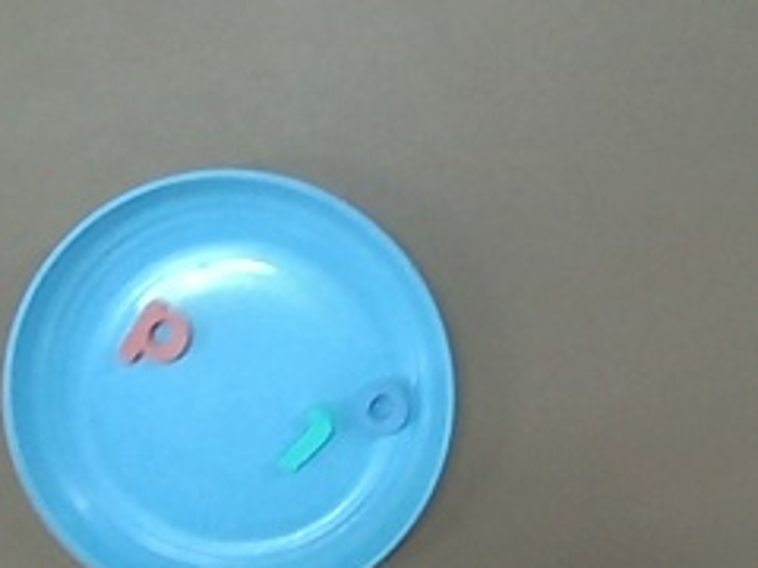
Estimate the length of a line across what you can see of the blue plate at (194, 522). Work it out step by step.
Physical size ≈ 19.9 cm
Edge pixels: (4, 394), (456, 394)
Size in the image = 456 − 4 = 452 px
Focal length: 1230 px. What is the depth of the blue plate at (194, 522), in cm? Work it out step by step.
Depth = focal length × physical size / size in the image = 1230 × 19.9 / 452 = 54.2 cm
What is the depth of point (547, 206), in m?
0.552
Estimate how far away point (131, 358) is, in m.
0.551
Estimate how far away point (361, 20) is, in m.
0.539
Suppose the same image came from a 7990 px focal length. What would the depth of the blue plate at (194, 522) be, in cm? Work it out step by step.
Depth = focal length × physical size / size in the image = 7990 × 19.9 / 452 = 351.8 cm
